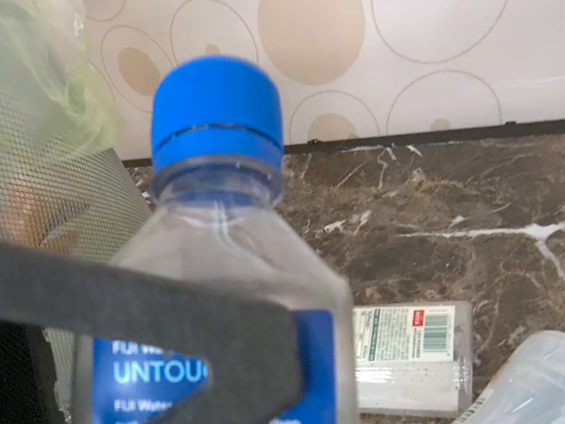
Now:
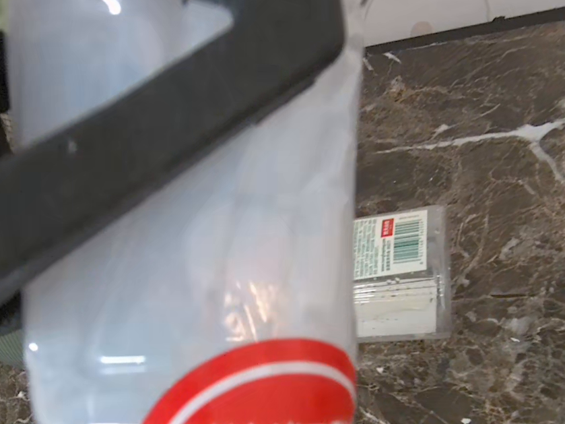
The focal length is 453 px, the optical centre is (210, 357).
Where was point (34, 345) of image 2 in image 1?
moved
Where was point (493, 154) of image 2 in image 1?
[504, 247]
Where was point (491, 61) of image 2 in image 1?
[503, 163]
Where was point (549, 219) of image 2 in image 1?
[553, 311]
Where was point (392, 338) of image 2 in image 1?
[418, 412]
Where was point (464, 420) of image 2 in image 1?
out of view
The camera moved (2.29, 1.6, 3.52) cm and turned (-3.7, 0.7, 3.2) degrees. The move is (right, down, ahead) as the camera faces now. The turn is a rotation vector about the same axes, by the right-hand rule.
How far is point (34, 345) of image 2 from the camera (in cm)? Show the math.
Same point in image 1: it moved, so can't triangulate
Estimated depth ~ 6.2 cm
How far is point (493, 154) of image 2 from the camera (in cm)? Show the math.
Same point in image 1: (504, 247)
Lens distortion: small, but non-square pixels can throw off triangulation
Estimated depth ~ 30.6 cm
